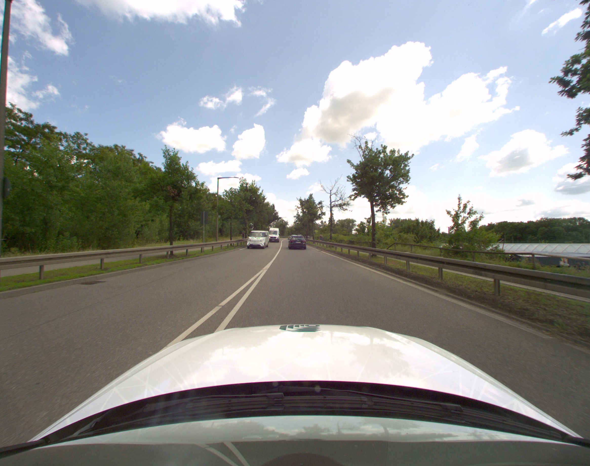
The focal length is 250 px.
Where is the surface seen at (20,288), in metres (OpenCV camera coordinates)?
(-7.24, 1.46, 6.55)

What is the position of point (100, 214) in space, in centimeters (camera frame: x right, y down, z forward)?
(-1451, -134, 1847)

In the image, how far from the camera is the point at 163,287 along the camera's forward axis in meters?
7.14

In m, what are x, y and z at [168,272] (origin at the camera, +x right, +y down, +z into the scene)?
(-5.10, 1.57, 9.95)

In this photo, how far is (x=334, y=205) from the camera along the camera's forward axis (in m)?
27.0

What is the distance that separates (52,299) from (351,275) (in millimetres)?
8523

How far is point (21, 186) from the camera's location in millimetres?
11546

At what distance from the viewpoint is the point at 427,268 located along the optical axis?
10.1 meters

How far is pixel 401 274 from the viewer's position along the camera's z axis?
8.54 metres

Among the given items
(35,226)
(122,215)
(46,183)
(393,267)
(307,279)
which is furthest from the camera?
(122,215)

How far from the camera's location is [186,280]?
836 centimetres

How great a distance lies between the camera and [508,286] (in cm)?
663

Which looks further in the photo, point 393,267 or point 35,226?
point 35,226

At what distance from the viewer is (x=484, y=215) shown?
12518 mm

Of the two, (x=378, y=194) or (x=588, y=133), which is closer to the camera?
(x=588, y=133)

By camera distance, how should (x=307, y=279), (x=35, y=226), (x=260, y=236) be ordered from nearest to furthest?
(x=307, y=279) → (x=35, y=226) → (x=260, y=236)

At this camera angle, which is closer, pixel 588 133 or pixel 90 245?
pixel 588 133

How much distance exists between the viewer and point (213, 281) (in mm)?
7980

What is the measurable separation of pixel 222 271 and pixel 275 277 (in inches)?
110

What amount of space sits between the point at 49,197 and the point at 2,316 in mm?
10580

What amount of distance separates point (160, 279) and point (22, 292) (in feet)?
10.5

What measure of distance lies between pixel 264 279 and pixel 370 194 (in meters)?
9.34

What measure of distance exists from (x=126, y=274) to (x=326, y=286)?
7.84 metres
